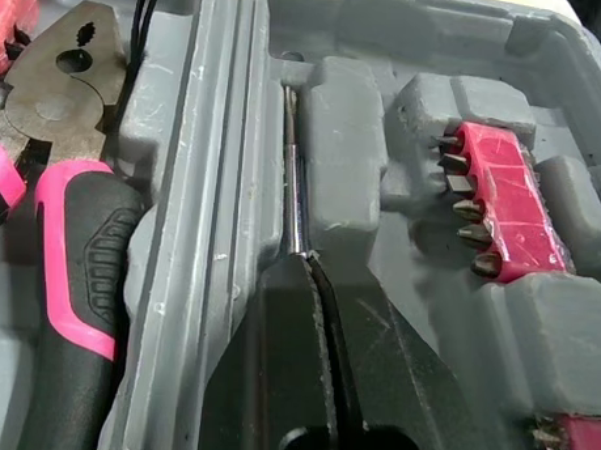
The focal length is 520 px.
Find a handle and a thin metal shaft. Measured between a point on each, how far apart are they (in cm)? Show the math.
Handle: pixel (89, 211), depth ≈ 10.4 cm
Thin metal shaft: pixel (295, 238), depth ≈ 11.5 cm
Offset across the image ≈ 4.2 cm
Depth offset = 11.5 - 10.4 = 1.1 cm
Distance = √(offset across the image² + depth offset²) = √(4.2² + 1.1²) = 4.3 cm
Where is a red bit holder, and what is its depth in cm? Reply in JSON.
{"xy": [516, 221], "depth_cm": 12.0}
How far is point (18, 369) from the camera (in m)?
0.090
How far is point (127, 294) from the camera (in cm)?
9.8
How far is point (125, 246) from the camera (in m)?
0.104
